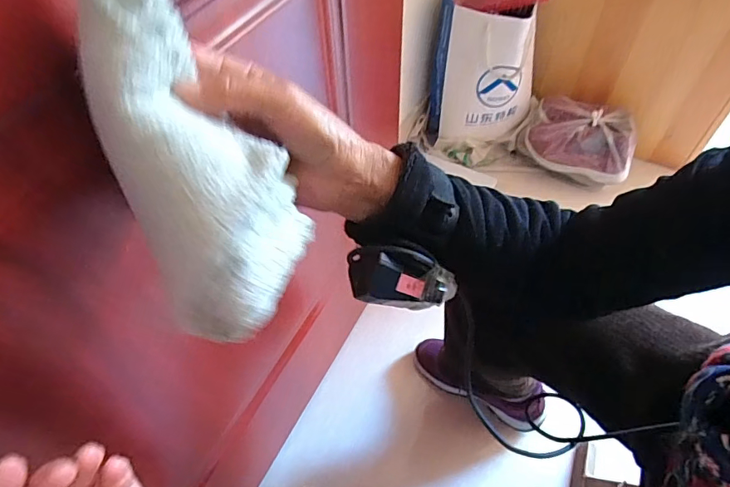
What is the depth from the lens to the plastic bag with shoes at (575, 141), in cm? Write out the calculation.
Edge pixels: (517, 132), (632, 159)
Actual size across the line of sight: about 29.4 cm
Size in the image = sqrt((632 - 517)^2 + (159 - 132)^2) = 118 px
Focal length: about 460 px
Distance from the camera = focal length * actual size / size in the image = 460 * 29.4 / 118 = 114.6 cm
